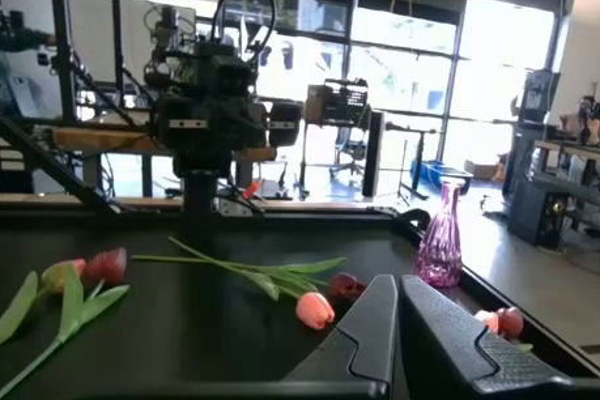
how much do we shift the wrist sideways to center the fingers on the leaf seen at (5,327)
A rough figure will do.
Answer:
13 in to the left.
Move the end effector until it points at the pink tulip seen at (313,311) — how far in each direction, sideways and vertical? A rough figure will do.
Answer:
3 in to the left, 7 in down.
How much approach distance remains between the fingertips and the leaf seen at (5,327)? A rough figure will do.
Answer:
~9 in.
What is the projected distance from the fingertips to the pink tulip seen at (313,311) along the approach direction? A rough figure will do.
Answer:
~11 in.
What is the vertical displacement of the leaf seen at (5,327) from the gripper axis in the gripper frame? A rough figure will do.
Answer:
6 in down.
